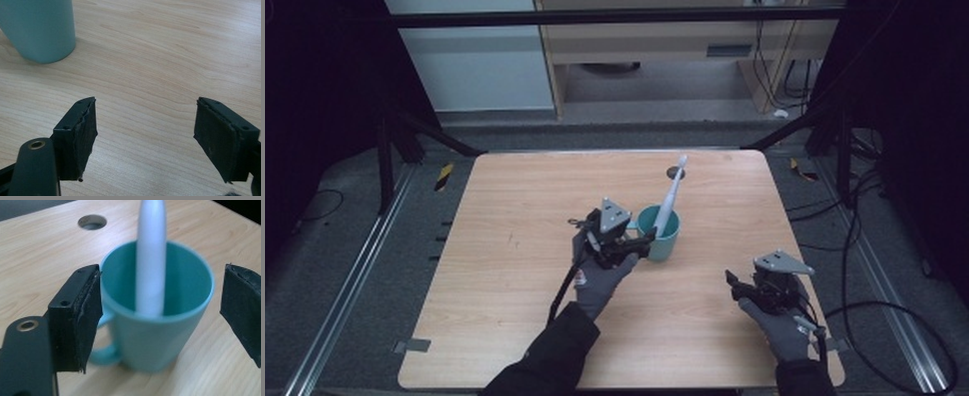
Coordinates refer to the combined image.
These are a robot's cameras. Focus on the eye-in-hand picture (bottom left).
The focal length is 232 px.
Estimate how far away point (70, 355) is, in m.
0.072
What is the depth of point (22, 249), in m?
0.334
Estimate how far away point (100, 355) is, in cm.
18.2
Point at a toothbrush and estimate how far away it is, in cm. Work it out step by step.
Position in the image: (151, 257)
Edge pixels: (139, 228), (165, 228)
Apparent size = 165 - 139 = 26 px
True size ≈ 2.0 cm
Distance from the camera = focal length · true size / apparent size = 232 · 2.0 / 26 = 17.8 cm
